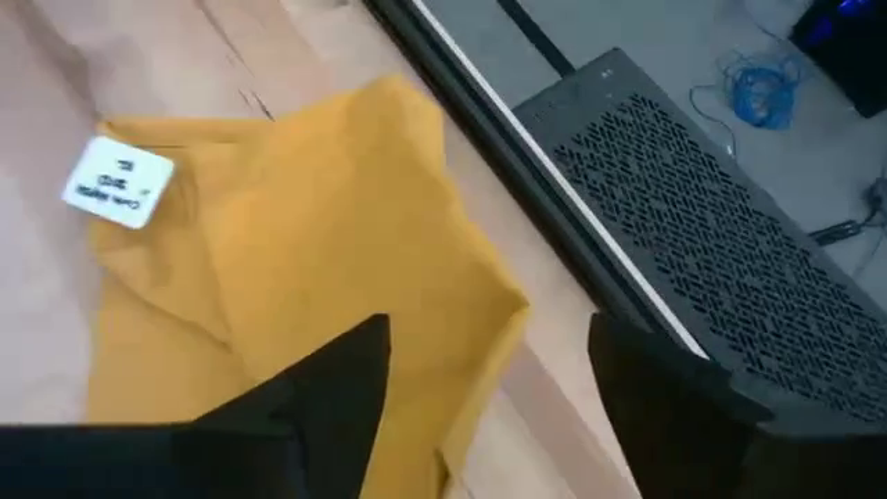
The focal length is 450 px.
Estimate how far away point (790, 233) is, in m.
0.545
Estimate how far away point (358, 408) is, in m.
0.079
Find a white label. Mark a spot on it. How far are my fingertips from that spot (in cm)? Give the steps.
Where the fingertips would meet: pixel (489, 328), depth ≈ 10.9 cm
White label: pixel (118, 182), depth ≈ 20.7 cm
Forward = object depth − fingertip depth = 20.7 − 10.9 = 9.8 cm
Right of the fingertips ≈ -16.3 cm
Down from the fingertips ≈ -5.1 cm
Straight-line distance = √(forward² + right² + down²) = √(9.8² + (-16.3)² + (-5.1)²) = 19.7 cm
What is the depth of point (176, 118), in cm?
24.7
